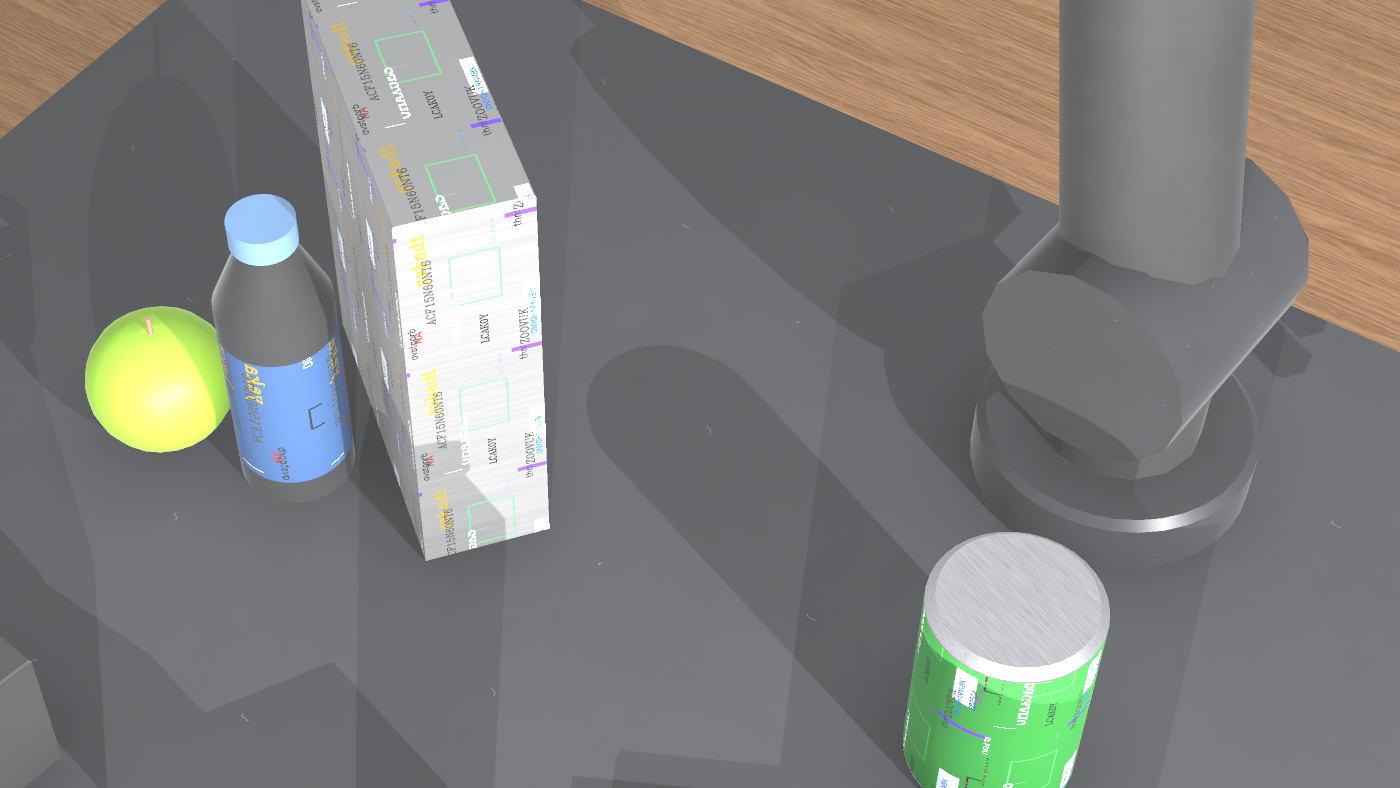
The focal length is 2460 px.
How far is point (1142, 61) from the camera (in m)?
0.947
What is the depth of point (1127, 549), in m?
1.108
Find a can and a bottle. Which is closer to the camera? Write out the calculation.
Can: pixel (1004, 664), depth ~ 95.4 cm
Bottle: pixel (281, 356), depth ~ 106.3 cm
Compare the depths: 95.4 < 106.3
Answer: can
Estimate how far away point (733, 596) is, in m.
1.109
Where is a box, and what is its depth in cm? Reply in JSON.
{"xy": [434, 265], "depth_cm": 97.9}
